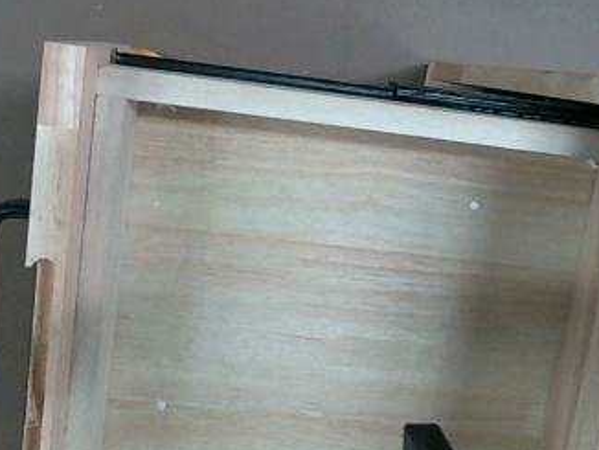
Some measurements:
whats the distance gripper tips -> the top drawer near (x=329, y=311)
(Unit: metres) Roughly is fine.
Approx. 0.26 metres
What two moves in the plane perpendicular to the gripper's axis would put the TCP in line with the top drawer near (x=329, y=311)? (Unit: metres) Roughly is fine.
Right by 0.06 metres, then down by 0.07 metres
